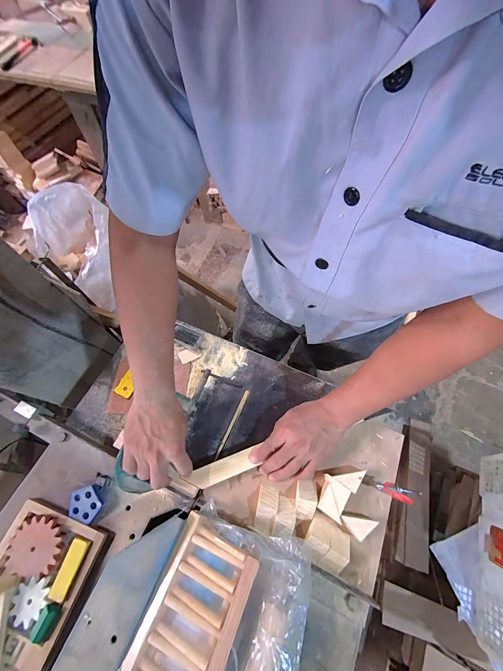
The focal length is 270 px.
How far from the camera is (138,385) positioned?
393 millimetres

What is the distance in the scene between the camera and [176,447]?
405 mm

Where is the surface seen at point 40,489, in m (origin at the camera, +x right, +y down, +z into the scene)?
(-0.381, 0.278, 0.482)

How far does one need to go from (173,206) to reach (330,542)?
52.4cm

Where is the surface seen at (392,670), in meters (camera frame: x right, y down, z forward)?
(0.458, 1.093, 0.869)

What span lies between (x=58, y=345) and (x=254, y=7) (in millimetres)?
757

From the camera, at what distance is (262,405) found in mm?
538

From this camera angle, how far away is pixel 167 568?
0.361 meters

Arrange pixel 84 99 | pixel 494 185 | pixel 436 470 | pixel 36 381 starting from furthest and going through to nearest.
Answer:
pixel 84 99
pixel 436 470
pixel 36 381
pixel 494 185

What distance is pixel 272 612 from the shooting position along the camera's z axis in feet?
1.130

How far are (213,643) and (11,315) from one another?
2.120 ft

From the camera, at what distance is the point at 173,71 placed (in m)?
0.199

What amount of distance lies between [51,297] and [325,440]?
681 millimetres

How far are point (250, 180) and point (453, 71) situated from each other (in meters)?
0.144

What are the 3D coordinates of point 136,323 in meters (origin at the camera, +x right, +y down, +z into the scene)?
(-0.154, -0.017, 0.358)

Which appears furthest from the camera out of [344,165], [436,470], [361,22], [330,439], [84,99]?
[84,99]

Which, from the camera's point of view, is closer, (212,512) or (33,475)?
(212,512)

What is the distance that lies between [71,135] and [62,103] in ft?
0.565

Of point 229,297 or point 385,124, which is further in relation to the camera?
point 229,297

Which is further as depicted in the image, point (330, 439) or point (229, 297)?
point (229, 297)

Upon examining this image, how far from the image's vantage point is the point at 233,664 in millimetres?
332

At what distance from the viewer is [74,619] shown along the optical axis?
15.92 inches

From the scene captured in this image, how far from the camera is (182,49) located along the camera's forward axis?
178 mm
